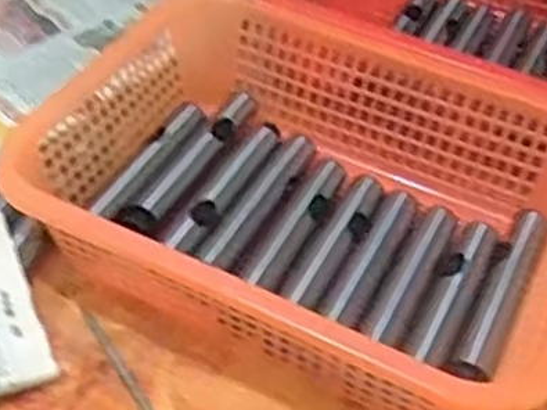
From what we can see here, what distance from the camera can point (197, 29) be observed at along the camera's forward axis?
640 mm

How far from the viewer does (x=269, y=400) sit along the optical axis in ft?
1.670

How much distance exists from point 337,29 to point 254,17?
63mm

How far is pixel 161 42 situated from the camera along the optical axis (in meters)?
0.631

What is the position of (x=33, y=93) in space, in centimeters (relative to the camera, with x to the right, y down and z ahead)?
(-17.2, -8.0, 62.5)

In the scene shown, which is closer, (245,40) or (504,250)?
(504,250)

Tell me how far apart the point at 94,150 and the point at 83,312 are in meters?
0.112

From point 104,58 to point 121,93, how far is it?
26mm

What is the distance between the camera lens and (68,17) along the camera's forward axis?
2.322ft

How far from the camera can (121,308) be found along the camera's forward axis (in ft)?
1.788

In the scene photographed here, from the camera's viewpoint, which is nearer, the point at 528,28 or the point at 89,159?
the point at 89,159

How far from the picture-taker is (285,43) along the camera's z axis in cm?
63.2

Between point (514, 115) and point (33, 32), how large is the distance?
370 mm

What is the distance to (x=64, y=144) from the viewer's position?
1.836 feet

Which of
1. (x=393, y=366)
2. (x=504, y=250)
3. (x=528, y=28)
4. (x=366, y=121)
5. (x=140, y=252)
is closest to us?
(x=393, y=366)

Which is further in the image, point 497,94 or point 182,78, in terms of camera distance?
point 182,78

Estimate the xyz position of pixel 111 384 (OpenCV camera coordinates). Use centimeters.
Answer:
(-9.4, 10.4, 50.9)

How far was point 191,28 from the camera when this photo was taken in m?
0.638

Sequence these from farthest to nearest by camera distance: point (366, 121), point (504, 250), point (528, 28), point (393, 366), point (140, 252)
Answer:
point (528, 28)
point (366, 121)
point (504, 250)
point (140, 252)
point (393, 366)

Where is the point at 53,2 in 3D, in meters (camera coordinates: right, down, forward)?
(-0.179, -0.165, 0.710)

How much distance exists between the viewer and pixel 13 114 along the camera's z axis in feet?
1.983

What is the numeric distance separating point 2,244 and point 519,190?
34.8 centimetres

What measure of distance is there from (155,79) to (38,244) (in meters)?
0.156
